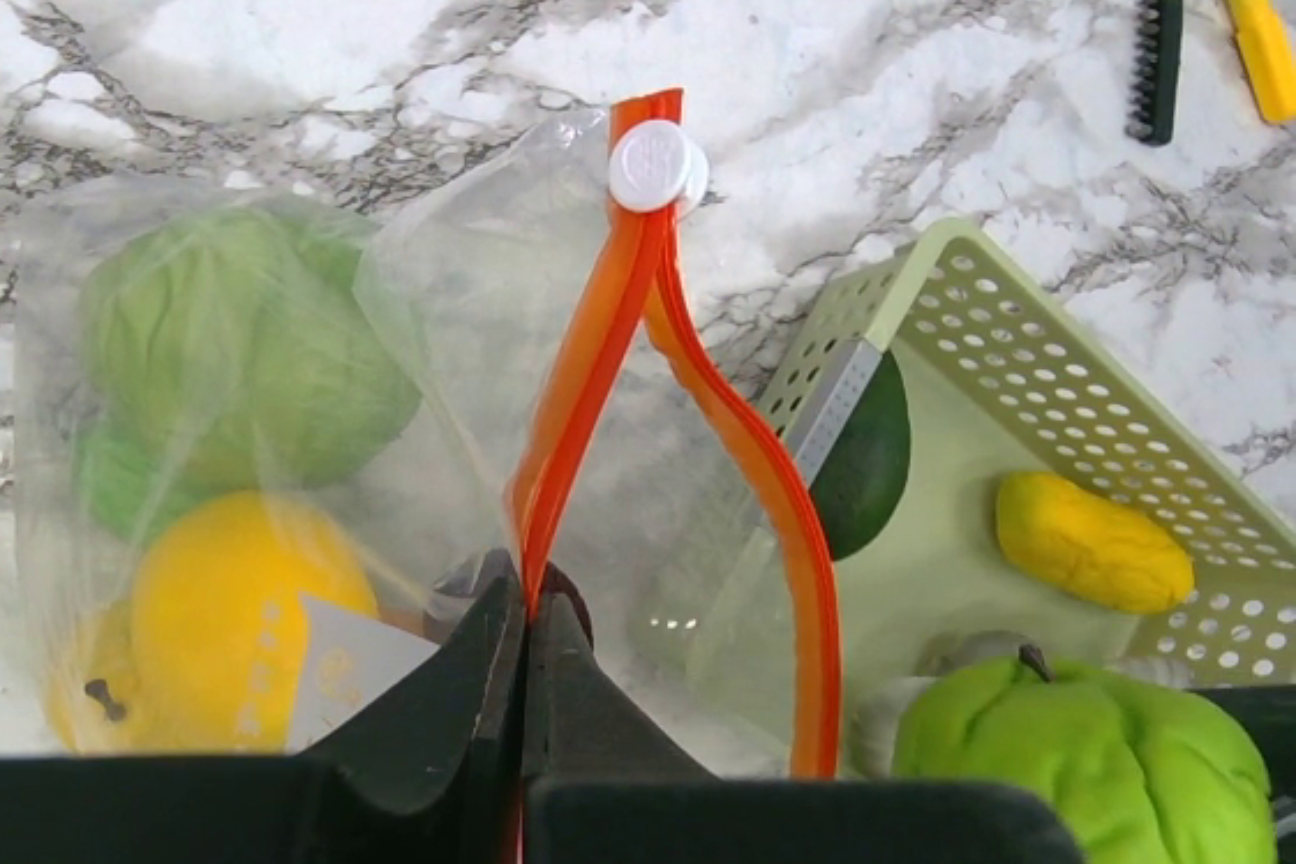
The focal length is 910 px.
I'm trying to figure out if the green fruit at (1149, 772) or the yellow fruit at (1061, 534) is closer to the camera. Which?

Should be the green fruit.

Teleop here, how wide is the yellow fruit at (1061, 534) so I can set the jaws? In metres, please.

Around 0.046 m across.

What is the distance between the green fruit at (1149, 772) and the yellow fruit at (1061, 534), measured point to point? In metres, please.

It's about 0.294 m.

